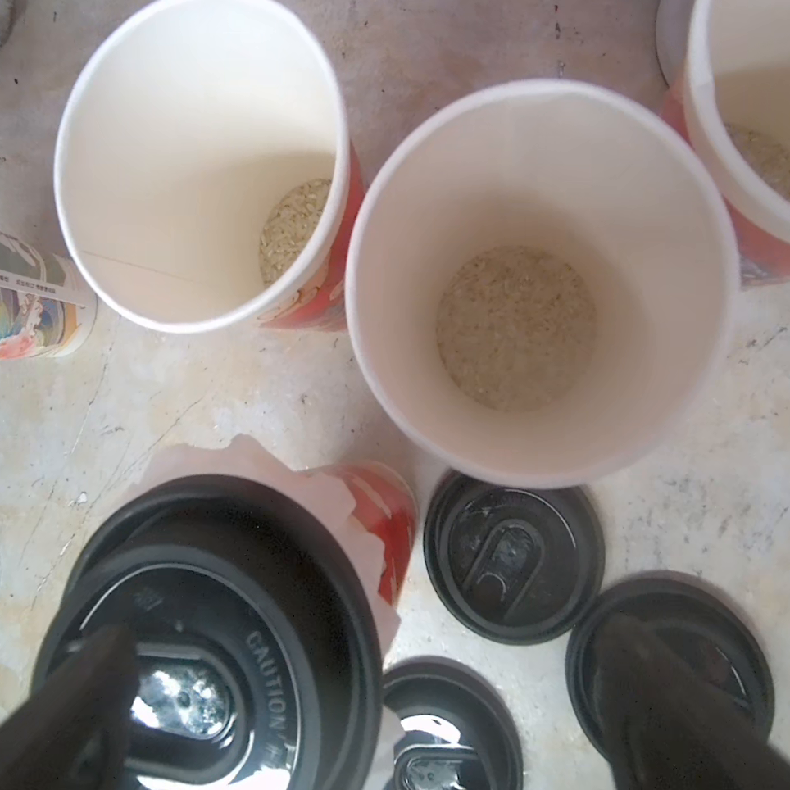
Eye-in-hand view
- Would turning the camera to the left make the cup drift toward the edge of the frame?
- yes
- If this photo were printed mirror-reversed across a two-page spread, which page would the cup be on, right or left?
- left
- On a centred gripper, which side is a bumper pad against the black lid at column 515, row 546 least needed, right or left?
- left
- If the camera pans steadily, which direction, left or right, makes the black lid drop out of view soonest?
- left
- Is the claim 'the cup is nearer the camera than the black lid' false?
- no
